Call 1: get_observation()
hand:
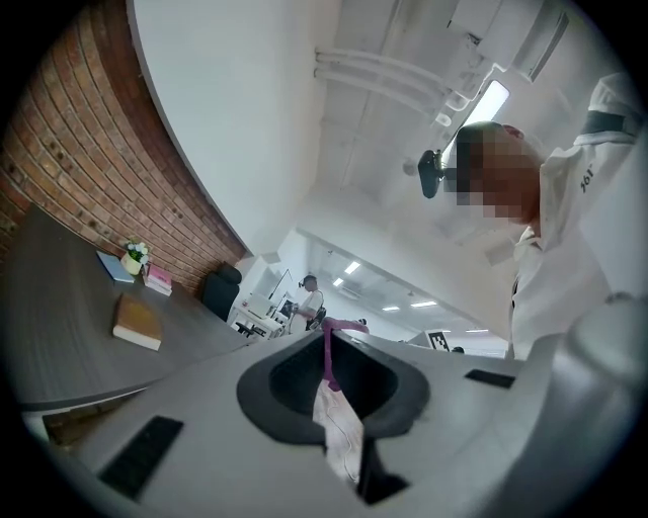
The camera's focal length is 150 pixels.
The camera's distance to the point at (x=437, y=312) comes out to 4.02 m.
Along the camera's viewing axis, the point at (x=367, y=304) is 5.62 m out.
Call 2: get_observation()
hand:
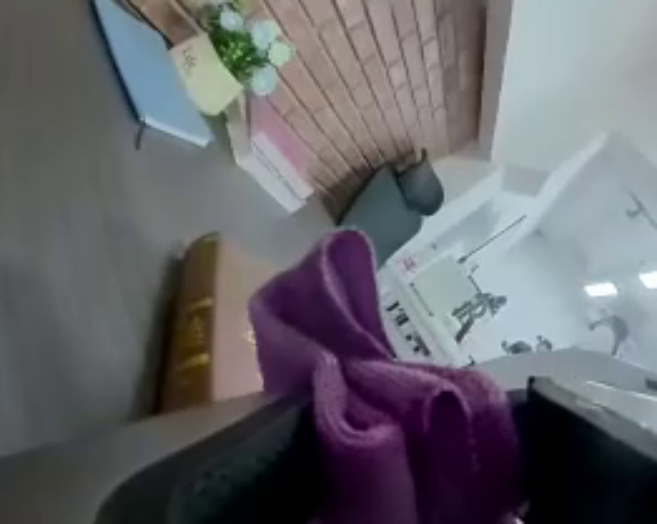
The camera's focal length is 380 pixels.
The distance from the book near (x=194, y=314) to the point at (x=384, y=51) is 0.84 m.
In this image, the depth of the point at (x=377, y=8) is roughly 0.71 m.
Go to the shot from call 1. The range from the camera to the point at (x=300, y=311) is 1.90 m.
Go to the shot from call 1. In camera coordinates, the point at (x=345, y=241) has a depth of 2.23 m.
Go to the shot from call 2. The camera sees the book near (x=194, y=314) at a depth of 0.26 m.
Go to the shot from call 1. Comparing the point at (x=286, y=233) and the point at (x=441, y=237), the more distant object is the point at (x=441, y=237).
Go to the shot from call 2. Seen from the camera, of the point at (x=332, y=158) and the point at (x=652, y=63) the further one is the point at (x=652, y=63).
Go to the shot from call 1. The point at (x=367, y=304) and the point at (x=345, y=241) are 4.17 m apart.
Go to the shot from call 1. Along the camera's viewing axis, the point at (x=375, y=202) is 2.55 m out.
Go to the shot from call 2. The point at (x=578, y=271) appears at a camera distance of 4.29 m.
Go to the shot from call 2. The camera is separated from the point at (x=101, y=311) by 0.22 m.
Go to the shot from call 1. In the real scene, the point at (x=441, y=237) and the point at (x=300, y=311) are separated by 2.85 m, point to point.
